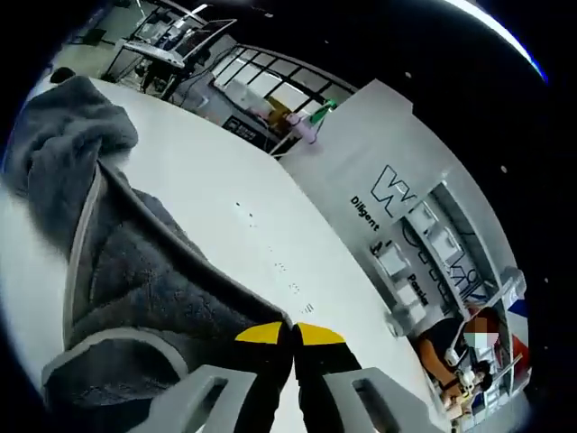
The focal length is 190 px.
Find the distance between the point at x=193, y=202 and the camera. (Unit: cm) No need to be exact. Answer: 25 cm
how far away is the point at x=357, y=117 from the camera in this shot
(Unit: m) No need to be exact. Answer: 2.17 m
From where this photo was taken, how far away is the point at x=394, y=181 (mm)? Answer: 2091 mm
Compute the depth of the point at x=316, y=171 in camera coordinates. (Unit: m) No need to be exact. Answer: 2.40 m
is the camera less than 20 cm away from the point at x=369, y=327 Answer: No
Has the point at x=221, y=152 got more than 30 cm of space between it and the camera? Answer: Yes
